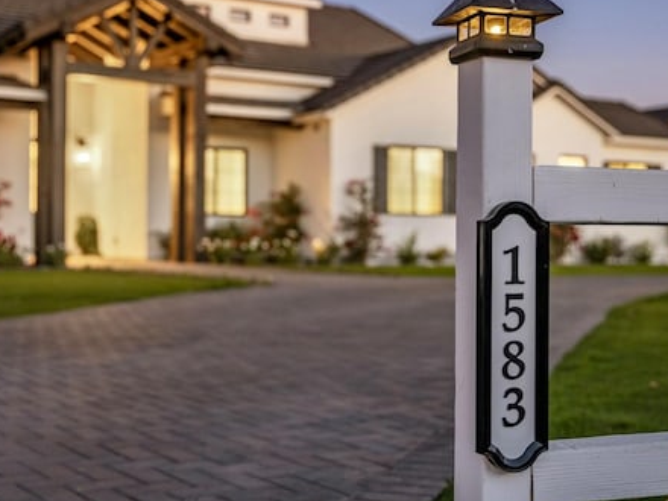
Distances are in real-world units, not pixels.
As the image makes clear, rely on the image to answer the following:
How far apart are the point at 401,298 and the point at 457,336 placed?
33.9 ft

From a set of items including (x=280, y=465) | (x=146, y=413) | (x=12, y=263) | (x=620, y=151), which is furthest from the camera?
(x=620, y=151)

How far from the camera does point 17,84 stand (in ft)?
55.9

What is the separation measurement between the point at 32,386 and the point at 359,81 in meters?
14.9

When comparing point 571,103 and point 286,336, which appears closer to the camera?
point 286,336

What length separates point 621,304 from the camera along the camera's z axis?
12.4 m

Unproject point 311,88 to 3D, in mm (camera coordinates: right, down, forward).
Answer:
(-469, -3444, 21278)

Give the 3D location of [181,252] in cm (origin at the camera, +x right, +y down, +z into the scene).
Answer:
(-291, 4, 1911)

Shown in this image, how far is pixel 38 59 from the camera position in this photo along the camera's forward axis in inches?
697

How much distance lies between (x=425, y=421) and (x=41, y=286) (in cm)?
883

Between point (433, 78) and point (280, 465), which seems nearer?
point (280, 465)

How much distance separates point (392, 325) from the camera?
10.0 meters

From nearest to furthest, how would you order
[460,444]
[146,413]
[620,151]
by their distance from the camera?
[460,444]
[146,413]
[620,151]

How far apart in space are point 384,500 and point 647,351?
4.85 m

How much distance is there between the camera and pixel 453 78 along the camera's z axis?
72.2ft

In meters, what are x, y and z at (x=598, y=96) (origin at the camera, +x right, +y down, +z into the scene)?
(7.63, -4.44, 28.90)

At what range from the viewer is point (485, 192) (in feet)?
7.71

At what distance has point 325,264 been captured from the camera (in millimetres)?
19680

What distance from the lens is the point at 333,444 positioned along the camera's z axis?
5004 mm

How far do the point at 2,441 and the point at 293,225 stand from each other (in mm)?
15760

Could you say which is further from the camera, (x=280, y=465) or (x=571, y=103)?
(x=571, y=103)

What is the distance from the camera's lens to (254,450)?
4846mm

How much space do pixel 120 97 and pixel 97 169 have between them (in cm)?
164
